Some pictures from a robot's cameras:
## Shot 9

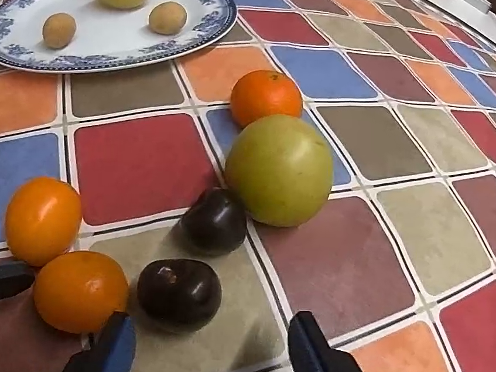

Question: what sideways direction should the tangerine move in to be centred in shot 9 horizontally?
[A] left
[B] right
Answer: B

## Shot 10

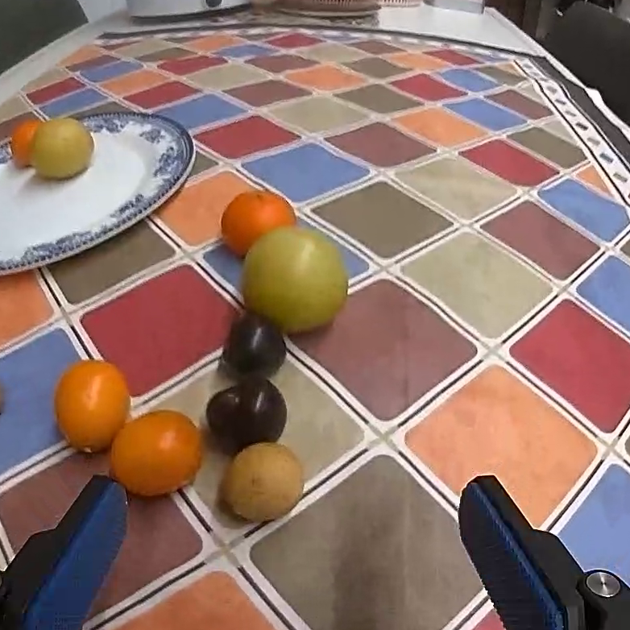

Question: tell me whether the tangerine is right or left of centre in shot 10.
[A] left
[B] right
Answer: A

